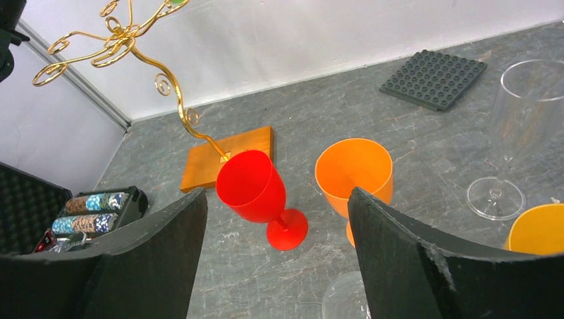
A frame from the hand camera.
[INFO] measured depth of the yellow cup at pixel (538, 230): 23.8cm
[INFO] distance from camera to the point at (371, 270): 11.2cm
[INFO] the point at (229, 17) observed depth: 65.1cm
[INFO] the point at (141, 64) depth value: 78.3cm
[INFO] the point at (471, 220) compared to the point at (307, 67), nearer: the point at (471, 220)
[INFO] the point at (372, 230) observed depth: 11.0cm
